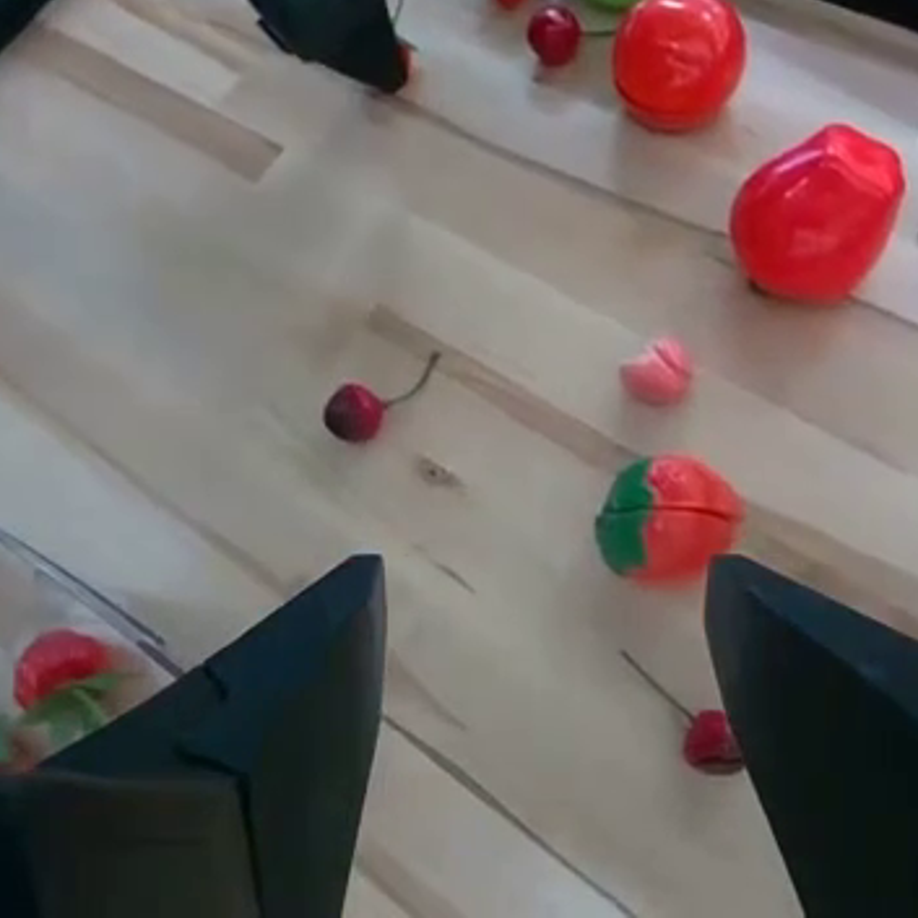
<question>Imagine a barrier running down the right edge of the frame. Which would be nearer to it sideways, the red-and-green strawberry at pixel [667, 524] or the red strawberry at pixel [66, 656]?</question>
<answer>the red-and-green strawberry</answer>
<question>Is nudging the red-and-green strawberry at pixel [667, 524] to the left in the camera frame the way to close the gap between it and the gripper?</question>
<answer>yes</answer>
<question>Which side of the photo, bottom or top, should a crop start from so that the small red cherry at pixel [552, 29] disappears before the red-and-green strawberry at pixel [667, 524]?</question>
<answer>top</answer>
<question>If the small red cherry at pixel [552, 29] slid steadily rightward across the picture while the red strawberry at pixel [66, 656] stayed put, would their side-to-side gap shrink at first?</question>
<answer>no</answer>
